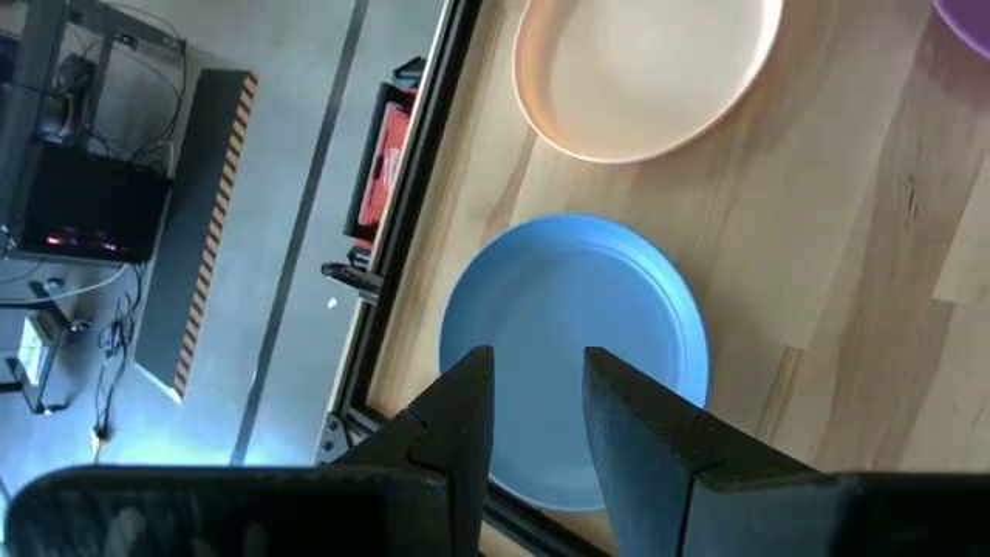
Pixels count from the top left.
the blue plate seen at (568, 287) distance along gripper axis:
245 millimeters.
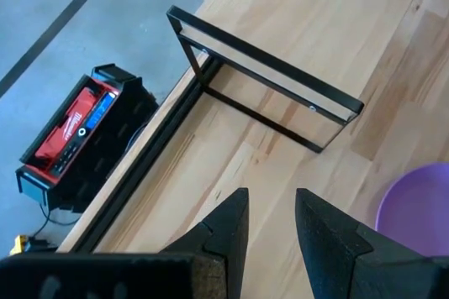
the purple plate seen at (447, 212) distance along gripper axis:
224 millimeters.
